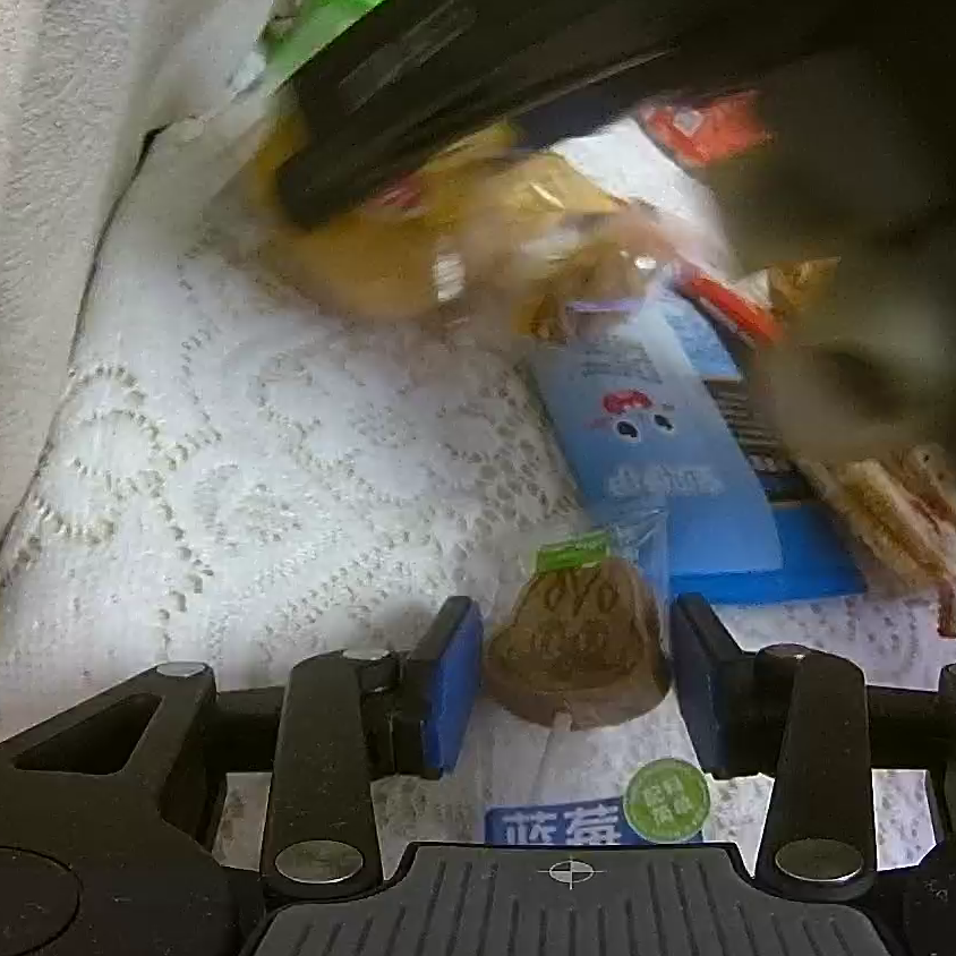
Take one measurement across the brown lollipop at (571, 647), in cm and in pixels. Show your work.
Actual size: about 3.3 cm
Edge pixels: (560, 544), (580, 729)
Size in pixels = sqrt((580 - 560)^2 + (729 - 544)^2) = 186 px
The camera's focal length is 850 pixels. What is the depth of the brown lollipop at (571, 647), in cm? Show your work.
Depth = focal length * actual size / size in pixels = 850 * 3.3 / 186 = 15.1 cm
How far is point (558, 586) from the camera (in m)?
0.14
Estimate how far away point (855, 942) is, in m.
0.05
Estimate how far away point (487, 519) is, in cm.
19.1
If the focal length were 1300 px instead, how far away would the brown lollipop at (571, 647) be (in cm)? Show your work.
Depth = focal length * actual size / size in pixels = 1300 * 3.3 / 186 = 23.1 cm
